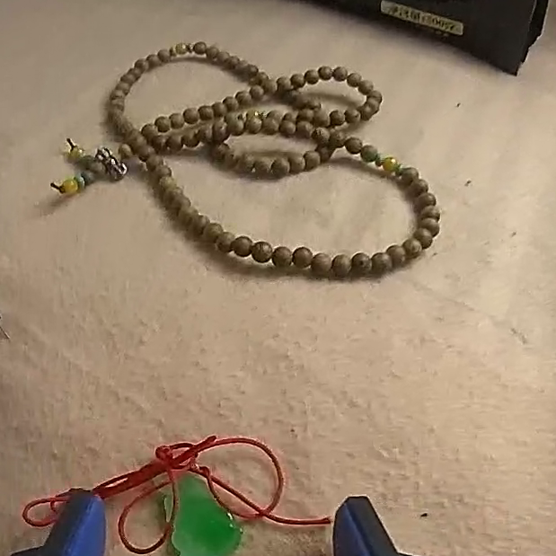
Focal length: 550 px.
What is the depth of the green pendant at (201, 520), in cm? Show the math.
Real size ≈ 1.6 cm
Endpoints: (172, 545), (220, 505)
Size in pixels = sqrt((220 - 172)^2 + (545 - 505)^2) = 62 px
Depth = focal length * real size / size in pixels = 550 * 1.6 / 62 = 14.2 cm
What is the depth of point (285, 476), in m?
0.14
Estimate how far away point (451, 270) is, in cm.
16.9
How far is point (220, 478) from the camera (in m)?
0.14
